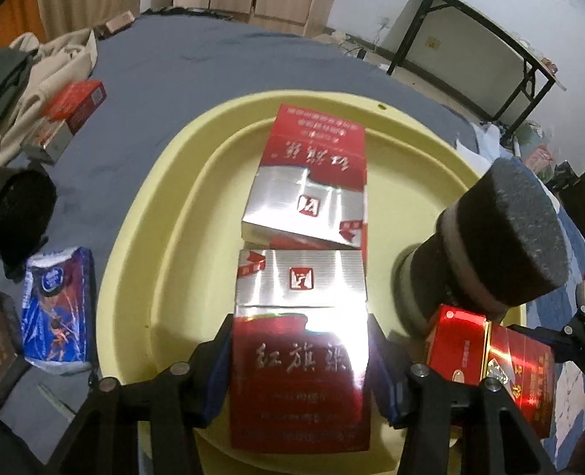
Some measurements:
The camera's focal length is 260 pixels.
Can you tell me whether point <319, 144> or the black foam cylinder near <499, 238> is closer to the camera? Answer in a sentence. Comparing point <319, 144> and the black foam cylinder near <499, 238>, the smaller distance from the camera belongs to the black foam cylinder near <499, 238>.
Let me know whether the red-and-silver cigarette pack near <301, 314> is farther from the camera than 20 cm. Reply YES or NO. NO
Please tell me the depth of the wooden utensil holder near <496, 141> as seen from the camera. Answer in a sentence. No wooden utensil holder in view, so I can't say.
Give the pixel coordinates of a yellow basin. <162, 179>
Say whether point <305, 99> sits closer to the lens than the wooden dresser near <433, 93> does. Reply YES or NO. I can't tell, because I don't see any wooden dresser.
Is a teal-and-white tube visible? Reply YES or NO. NO
